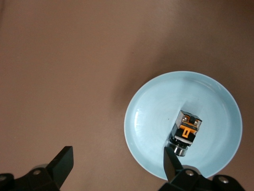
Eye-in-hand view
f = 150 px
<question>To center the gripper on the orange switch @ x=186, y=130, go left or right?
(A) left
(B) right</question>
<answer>B</answer>
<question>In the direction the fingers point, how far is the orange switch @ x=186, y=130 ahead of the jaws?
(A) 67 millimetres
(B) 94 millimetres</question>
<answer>A</answer>
